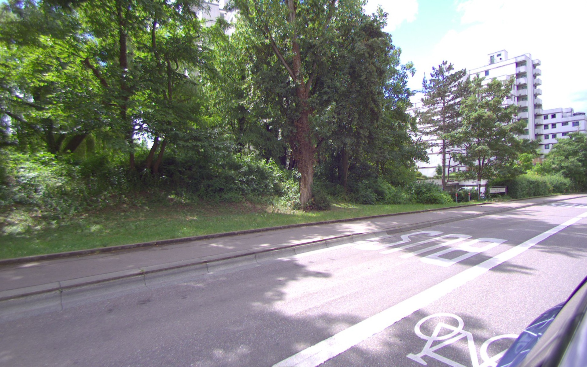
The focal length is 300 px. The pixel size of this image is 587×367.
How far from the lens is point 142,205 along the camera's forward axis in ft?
36.2

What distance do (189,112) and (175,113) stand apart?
2.08m

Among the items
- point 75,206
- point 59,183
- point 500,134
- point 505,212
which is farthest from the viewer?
point 500,134

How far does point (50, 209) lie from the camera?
9.57m

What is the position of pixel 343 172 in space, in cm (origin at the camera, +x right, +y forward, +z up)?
(374, 2103, 49)

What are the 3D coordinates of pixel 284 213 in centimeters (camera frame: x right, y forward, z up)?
(-19, 1158, -122)

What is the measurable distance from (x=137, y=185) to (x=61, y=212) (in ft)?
10.4

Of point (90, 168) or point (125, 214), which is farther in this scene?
point (90, 168)

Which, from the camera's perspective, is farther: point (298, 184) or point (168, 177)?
point (298, 184)

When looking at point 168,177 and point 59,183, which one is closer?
point 59,183

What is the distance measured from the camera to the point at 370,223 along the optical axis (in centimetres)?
993

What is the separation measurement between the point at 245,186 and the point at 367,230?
7236mm

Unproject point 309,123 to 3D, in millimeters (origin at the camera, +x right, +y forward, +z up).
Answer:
(884, 13433, 2410)

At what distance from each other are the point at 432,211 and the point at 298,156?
6.64 meters

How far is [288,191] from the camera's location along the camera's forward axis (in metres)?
15.6

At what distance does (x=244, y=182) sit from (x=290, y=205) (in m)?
2.78

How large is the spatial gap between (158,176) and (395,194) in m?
15.1

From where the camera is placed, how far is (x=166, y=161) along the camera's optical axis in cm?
1477

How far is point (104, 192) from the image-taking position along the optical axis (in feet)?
36.9

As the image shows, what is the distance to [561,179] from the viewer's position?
34541 mm

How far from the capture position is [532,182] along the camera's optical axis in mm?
27077

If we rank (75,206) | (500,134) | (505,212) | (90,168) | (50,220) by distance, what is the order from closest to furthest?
(50,220) → (75,206) → (90,168) → (505,212) → (500,134)

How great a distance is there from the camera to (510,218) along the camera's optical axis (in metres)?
12.2
